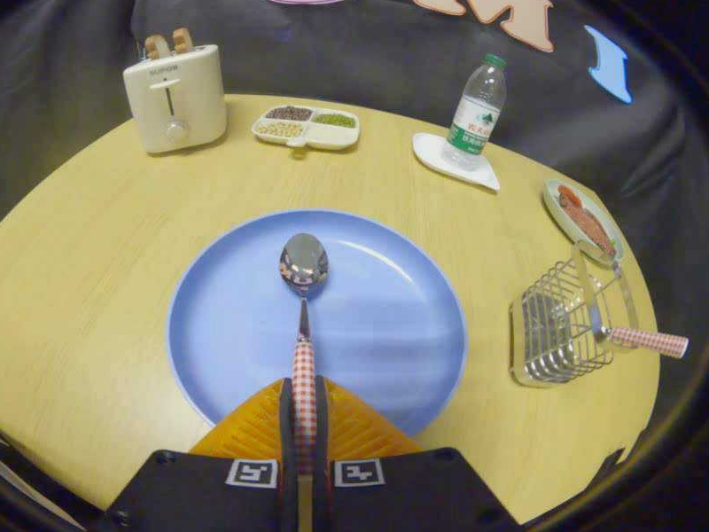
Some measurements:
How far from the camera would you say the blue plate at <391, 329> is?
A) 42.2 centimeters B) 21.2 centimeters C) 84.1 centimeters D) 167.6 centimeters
B)
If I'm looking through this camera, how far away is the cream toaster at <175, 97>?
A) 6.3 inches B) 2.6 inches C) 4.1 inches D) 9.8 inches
D)
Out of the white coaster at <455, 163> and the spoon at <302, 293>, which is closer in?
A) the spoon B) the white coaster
A)
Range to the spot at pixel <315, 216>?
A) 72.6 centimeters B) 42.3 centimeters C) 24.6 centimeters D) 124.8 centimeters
C)
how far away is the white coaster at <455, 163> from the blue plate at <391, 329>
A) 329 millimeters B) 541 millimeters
A)
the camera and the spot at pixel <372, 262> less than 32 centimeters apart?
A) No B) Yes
B)
